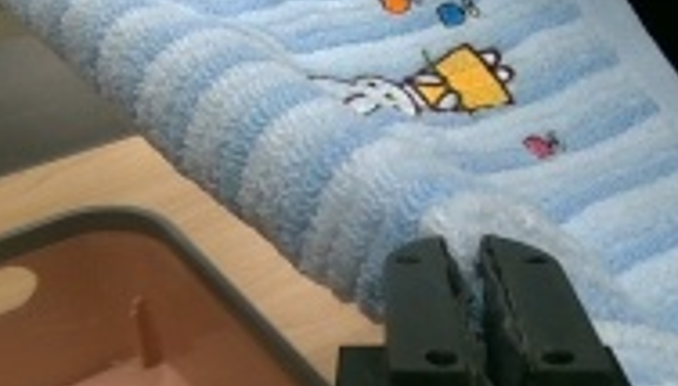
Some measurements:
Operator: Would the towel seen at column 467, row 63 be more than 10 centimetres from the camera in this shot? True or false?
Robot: true
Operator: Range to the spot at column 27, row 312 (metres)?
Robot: 0.350 metres
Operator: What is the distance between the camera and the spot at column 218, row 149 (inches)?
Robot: 6.2 inches
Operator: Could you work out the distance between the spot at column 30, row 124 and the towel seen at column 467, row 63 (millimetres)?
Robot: 1760 millimetres
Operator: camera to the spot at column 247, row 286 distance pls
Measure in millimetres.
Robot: 441 millimetres
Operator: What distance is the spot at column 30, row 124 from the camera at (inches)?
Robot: 71.1 inches
